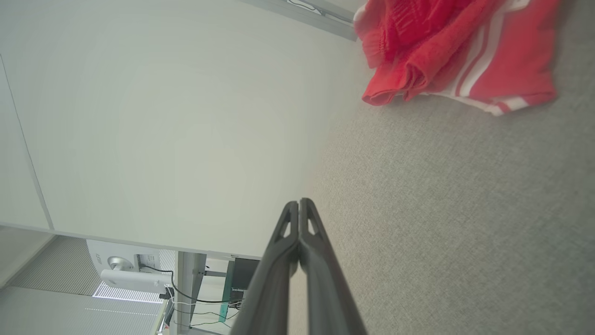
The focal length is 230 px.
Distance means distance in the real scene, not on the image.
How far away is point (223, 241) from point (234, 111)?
60.8 cm

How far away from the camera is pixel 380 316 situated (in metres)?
0.212

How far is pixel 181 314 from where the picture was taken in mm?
1348

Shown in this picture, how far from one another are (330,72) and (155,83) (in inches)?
21.68

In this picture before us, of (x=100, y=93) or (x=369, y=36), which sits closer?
(x=369, y=36)

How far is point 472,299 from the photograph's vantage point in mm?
145

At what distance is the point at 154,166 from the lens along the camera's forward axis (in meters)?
0.837

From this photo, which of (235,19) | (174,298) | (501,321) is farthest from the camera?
(174,298)

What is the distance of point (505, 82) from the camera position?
0.127 m

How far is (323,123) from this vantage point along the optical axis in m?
0.815

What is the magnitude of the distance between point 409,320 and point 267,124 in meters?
0.726

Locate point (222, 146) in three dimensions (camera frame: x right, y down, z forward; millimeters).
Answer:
(-274, -144, 826)

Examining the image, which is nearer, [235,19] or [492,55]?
[492,55]

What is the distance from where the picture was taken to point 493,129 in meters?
0.144

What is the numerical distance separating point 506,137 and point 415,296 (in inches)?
5.17

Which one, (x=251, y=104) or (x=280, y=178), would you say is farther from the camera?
(x=280, y=178)

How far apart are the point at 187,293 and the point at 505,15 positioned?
156.1 centimetres

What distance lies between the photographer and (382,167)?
0.241m

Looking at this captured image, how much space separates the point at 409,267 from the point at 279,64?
70.1 cm

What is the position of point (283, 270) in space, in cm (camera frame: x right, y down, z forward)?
(-0.4, 2.6, 7.0)

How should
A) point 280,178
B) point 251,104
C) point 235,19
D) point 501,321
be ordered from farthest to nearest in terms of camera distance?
1. point 280,178
2. point 251,104
3. point 235,19
4. point 501,321

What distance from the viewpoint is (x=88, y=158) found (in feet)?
2.582

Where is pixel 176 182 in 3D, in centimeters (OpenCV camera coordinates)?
(-47.2, -1.4, 88.2)
